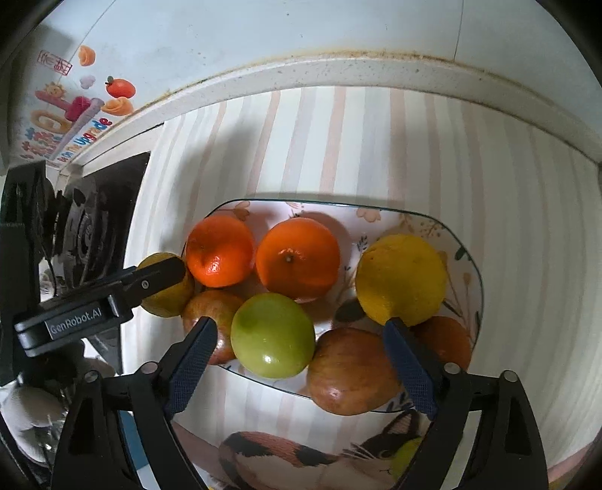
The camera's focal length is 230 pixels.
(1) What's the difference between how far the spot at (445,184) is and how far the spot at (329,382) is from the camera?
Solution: 5.0 cm.
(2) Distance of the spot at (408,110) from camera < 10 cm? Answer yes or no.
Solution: No.
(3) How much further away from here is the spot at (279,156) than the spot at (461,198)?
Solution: 5.9 cm.
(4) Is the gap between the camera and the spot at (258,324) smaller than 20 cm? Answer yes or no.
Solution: Yes.
